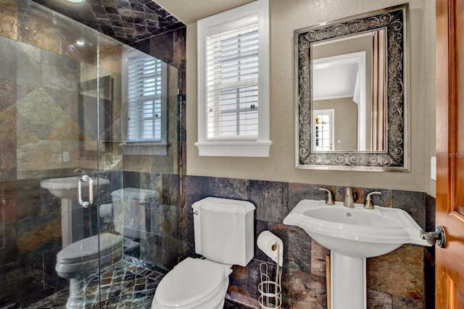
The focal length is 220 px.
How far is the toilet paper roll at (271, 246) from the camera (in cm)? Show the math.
Edge pixels: (257, 237), (283, 259)
Actual size ≈ 23.4 cm
Apparent size = √((283 − 257)² + (259 − 237)²) = 34 px
Distance = focal length × actual size / apparent size = 220 × 23.4 / 34 = 151.4 cm
